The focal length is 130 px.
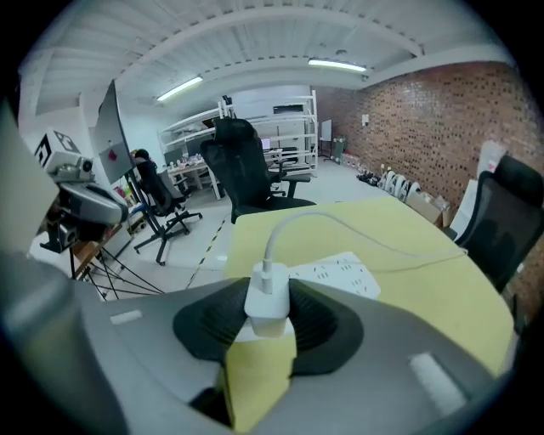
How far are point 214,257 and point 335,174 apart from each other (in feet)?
10.825

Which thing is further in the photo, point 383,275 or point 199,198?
point 199,198

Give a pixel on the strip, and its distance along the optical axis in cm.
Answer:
(335, 275), 17.0 cm

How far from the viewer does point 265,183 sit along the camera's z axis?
3.468 ft

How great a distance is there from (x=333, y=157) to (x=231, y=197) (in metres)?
4.902

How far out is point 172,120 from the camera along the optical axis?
9.591 ft

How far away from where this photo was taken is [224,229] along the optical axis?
5.242 ft

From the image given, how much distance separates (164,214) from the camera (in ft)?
4.536

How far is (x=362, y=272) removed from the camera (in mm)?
165

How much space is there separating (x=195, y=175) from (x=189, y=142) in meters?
0.832

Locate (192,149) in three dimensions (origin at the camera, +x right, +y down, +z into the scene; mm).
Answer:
(-1825, -1499, 2538)

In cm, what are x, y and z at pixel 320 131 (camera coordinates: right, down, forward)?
(222.9, -372.1, 496.1)

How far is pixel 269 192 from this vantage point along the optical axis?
114.3cm

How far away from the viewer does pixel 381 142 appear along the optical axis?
220.1 centimetres

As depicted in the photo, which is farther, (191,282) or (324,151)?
(324,151)

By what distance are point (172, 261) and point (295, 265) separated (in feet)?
5.061

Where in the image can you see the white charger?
(268,299)

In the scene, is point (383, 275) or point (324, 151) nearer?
point (383, 275)

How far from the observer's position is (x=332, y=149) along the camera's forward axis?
4.444 metres
